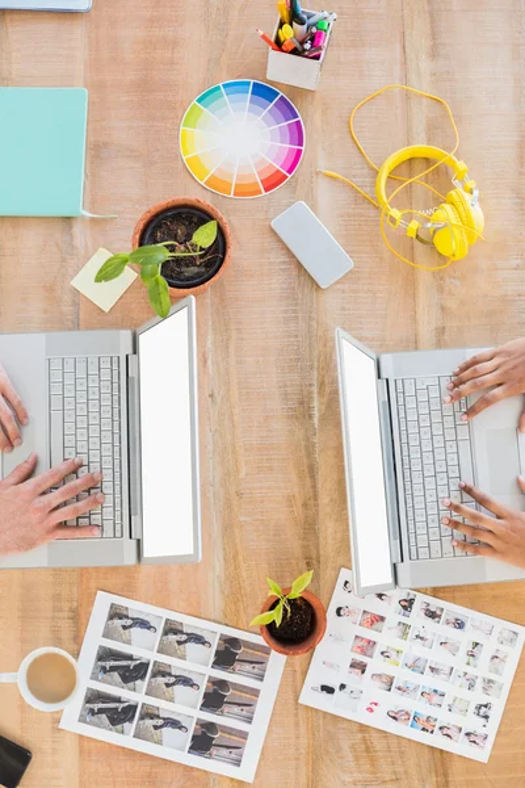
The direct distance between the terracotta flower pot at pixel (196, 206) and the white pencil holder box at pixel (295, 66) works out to 0.9 ft.
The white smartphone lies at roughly 5.9 ft from the camera.
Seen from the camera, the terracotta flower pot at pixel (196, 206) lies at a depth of 5.7 ft.
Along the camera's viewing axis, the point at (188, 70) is 6.0 ft out.
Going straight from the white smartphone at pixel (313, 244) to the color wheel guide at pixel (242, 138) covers 0.6 ft.
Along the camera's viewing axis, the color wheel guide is 5.9 ft out.
